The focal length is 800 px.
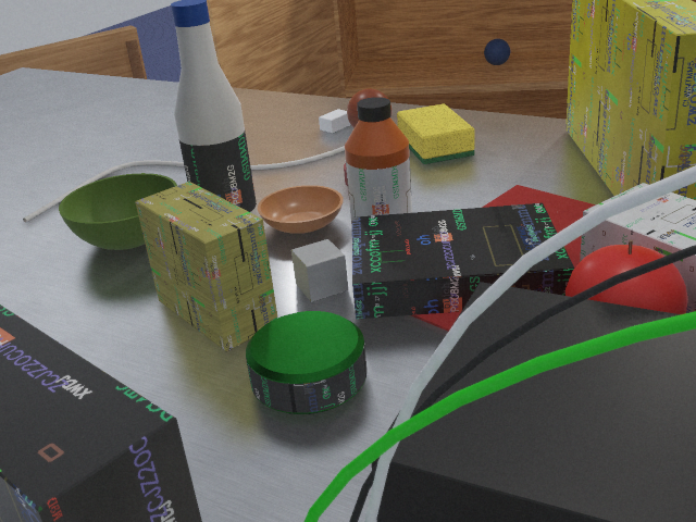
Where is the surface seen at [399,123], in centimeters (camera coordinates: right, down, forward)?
(6.3, -16.8, 97.6)

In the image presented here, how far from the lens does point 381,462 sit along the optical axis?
0.25m

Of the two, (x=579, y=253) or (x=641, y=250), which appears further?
(x=579, y=253)

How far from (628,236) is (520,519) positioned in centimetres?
29.1

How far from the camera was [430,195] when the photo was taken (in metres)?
0.84

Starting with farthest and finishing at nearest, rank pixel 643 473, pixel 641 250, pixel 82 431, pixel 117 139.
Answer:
1. pixel 117 139
2. pixel 641 250
3. pixel 643 473
4. pixel 82 431

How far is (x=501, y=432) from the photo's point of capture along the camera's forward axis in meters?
0.42

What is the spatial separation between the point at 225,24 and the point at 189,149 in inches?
26.02

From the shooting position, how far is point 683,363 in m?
0.46

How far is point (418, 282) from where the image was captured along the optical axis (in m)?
0.63

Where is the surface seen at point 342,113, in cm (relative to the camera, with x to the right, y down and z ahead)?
(-0.8, -19.1, 103.7)

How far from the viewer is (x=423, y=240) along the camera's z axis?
26.81 inches

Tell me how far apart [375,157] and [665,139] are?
0.24 meters

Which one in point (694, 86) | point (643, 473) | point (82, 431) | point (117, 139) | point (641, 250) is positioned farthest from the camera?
point (117, 139)

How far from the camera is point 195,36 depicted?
66.9 cm

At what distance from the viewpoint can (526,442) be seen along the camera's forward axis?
0.41m

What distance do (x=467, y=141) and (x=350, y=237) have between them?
0.22m

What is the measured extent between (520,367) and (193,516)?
0.618ft

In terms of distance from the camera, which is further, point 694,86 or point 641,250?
point 694,86

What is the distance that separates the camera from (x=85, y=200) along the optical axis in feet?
2.70

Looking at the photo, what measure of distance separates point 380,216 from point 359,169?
47 millimetres

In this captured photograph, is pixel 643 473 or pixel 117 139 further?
pixel 117 139

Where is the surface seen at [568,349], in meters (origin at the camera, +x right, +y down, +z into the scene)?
(0.054, 0.022, 0.195)
